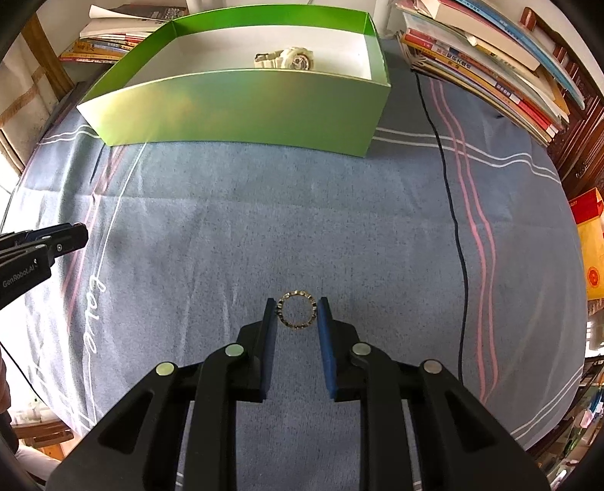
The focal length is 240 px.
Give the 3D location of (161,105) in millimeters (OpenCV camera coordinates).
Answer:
(-111, -111, 137)

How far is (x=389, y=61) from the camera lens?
9.46 inches

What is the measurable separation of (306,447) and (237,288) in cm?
11.8

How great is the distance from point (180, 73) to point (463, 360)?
436mm

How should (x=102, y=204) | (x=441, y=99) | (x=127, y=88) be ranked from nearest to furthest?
(x=127, y=88), (x=102, y=204), (x=441, y=99)

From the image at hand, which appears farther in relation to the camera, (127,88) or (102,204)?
(102,204)

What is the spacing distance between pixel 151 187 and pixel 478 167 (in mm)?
315

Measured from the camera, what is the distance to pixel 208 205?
0.539ft

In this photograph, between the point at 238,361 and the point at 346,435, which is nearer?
the point at 238,361

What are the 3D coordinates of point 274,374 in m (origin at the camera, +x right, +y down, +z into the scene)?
(-0.017, 0.079, 0.129)

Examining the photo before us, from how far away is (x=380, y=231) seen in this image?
0.160 meters

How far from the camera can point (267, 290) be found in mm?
146

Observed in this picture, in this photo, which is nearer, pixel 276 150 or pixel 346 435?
pixel 346 435

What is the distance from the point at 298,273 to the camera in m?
0.150

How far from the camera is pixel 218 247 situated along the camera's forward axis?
15.4 cm

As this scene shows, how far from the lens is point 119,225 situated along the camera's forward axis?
0.158 m

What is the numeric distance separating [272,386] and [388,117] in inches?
9.84

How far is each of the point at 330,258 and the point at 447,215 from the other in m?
0.108

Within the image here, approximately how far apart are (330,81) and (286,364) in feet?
0.568

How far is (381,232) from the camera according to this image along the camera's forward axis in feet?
0.526

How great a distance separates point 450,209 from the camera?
0.169 metres

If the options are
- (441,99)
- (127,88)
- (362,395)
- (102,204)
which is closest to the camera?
(362,395)

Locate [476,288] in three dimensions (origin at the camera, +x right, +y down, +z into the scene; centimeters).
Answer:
(13.8, 3.4, 14.7)
